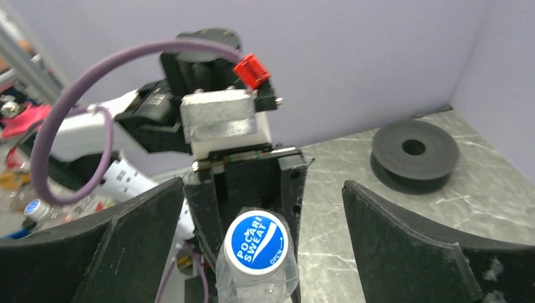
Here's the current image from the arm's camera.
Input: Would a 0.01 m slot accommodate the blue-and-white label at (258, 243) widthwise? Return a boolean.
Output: false
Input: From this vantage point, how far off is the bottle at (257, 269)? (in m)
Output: 0.116
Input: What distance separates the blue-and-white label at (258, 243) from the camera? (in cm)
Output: 12.1
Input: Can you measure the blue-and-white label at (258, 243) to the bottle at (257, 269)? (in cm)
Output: 1.1
